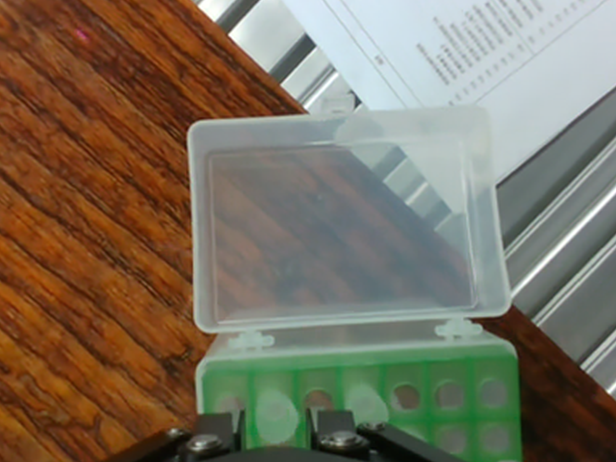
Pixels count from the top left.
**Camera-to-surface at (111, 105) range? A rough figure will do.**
398 mm.

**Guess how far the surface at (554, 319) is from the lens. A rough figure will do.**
421 mm.

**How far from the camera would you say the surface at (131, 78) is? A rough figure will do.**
397 mm.

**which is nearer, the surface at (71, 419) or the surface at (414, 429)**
The surface at (414, 429).

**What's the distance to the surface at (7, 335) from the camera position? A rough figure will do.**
404 mm.

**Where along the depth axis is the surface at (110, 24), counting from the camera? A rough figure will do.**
394 mm.

